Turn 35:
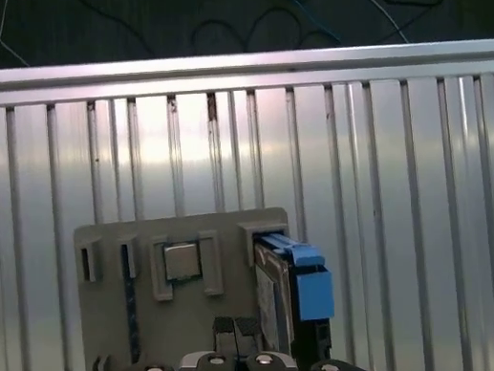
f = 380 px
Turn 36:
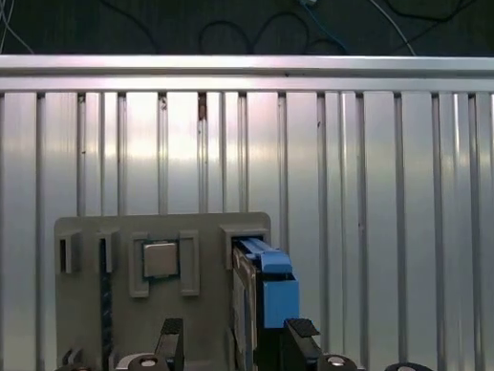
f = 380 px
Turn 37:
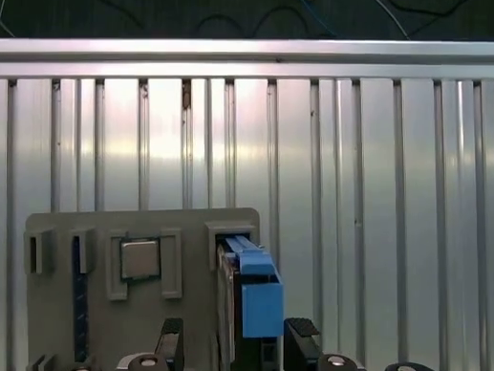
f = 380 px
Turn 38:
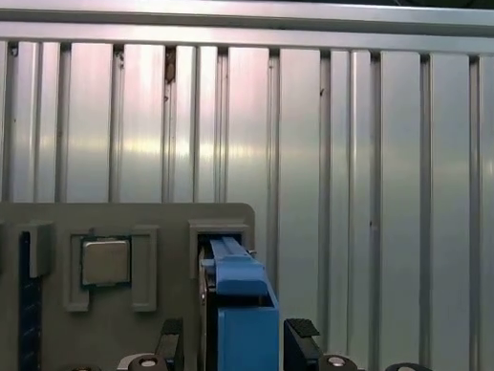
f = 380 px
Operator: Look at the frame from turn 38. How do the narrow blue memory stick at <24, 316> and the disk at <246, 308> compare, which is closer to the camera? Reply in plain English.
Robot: Of the narrow blue memory stick at <24, 316> and the disk at <246, 308>, the one in front from the camera's view is the disk.
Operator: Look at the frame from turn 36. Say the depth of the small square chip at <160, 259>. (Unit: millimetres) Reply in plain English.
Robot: The z-distance from the camera to the small square chip at <160, 259> is 353 millimetres.
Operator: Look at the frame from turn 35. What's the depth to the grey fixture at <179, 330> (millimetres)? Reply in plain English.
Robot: The grey fixture at <179, 330> is at a depth of 362 millimetres.
